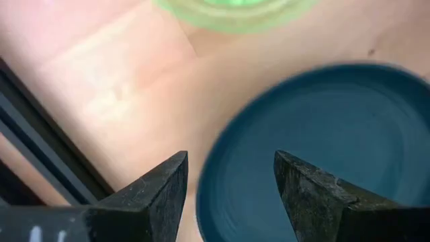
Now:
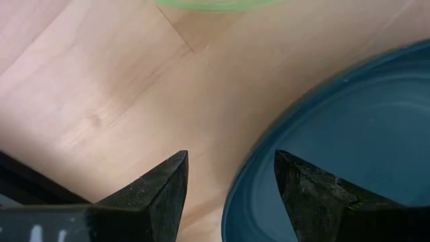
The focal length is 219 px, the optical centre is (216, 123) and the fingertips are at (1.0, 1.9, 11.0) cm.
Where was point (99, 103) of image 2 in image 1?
[125, 79]
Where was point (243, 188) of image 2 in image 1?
[210, 175]
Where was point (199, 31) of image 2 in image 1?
[204, 43]
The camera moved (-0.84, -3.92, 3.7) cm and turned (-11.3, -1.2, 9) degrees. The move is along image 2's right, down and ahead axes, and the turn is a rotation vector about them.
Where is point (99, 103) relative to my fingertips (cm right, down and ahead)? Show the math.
Match in image 1: (125, 79)
Lens distortion: small
Corrected for the turn = (125, 79) rotated by (11.3, 1.2, -9) degrees = (116, 48)
Shift in y = 48 - 103 = -55 px
Pixels from centre = 48 - 123 = -75 px
Depth = (focal length * move down - pixels from centre * move ahead) / shift = (219 * (-3.92) - (-75) * 3.7) / (-55) = (-858.48 - (-277.5)) / (-55) = -580.98 / (-55) = 10.6 cm
Right of the camera = (x - centre x) * depth / focal length = (99 - 216) * 10.6 / 219 = -5.7 cm
Down from the camera = (y - centre y) * depth / focal length = (103 - 123) * 10.6 / 219 = -1.0 cm
Offset = (right, down, depth) - fingertips = (-5.7, -1.0, 10.6) - (1.0, 1.9, 11.0) = (-6.7, -2.9, -0.4) cm
Would closing now pinch that exact spot? no
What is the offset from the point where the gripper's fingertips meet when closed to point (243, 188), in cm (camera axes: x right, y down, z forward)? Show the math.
Match in image 1: (210, 175)
Lens distortion: small
Corrected for the turn = (210, 175) rotated by (11.3, 1.2, -9) degrees = (219, 131)
Shift in y = 131 - 188 = -57 px
Pixels from centre = 131 - 123 = 8 px
Depth = (focal length * move down - pixels from centre * move ahead) / shift = (219 * (-3.92) - 8 * 3.7) / (-57) = (-858.48 - 29.6) / (-57) = -888.08 / (-57) = 15.6 cm
Right of the camera = (x - centre x) * depth / focal length = (243 - 216) * 15.6 / 219 = 1.9 cm
Down from the camera = (y - centre y) * depth / focal length = (188 - 123) * 15.6 / 219 = 4.6 cm
Offset = (right, down, depth) - fingertips = (1.9, 4.6, 15.6) - (1.0, 1.9, 11.0) = (0.9, 2.7, 4.6) cm
Would closing now pinch that exact spot? no
